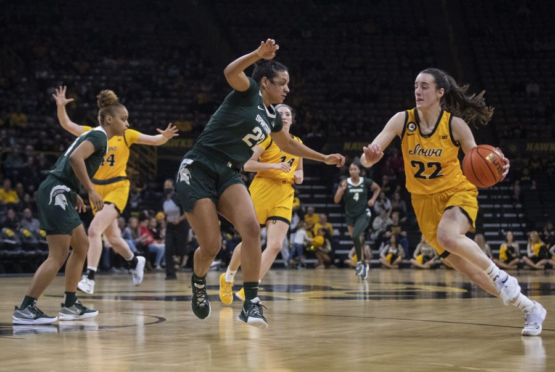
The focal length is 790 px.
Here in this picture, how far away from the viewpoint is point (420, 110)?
6.04 metres

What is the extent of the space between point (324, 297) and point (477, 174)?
3480 mm

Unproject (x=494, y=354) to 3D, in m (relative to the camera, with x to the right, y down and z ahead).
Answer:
(1.16, 0.90, 4.23)

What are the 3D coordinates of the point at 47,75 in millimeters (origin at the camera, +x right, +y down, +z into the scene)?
(-7404, -3558, 25516)

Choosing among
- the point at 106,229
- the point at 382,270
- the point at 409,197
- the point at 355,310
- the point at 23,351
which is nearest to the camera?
the point at 23,351

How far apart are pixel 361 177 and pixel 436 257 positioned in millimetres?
4196

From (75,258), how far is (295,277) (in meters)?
7.79

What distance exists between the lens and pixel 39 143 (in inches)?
827

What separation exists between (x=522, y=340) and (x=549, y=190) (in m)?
19.2

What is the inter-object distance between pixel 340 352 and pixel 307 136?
19940mm

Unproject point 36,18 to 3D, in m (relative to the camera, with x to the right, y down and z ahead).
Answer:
(-8.65, -5.99, 28.38)

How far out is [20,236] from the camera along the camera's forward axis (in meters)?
15.5

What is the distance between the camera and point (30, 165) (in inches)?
750

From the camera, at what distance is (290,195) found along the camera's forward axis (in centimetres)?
806

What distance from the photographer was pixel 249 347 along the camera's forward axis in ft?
15.0

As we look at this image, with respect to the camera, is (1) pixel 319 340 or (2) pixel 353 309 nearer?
(1) pixel 319 340

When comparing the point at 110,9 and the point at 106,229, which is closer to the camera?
the point at 106,229

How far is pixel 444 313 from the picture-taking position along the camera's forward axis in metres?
6.66

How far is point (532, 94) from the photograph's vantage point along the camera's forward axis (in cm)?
2697

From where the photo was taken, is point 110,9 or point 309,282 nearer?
point 309,282

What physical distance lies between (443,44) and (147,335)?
25.7 meters

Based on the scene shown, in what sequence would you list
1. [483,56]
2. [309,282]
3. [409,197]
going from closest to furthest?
[309,282], [409,197], [483,56]

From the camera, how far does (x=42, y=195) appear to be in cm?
625
